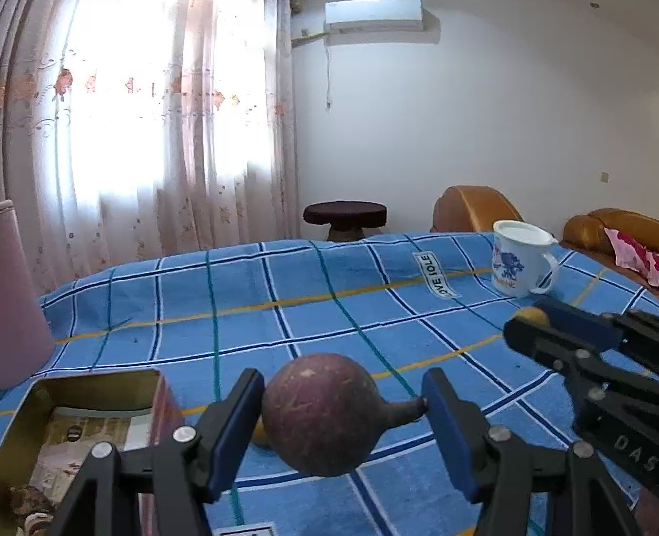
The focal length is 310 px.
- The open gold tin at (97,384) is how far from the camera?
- 18.9 cm
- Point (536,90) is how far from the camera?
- 188.1 cm
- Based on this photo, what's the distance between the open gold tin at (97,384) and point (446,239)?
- 51.0 cm
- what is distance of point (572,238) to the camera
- 197.4 cm
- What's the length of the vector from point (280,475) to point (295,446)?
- 11.1 cm
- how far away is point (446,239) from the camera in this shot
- 48.1 cm
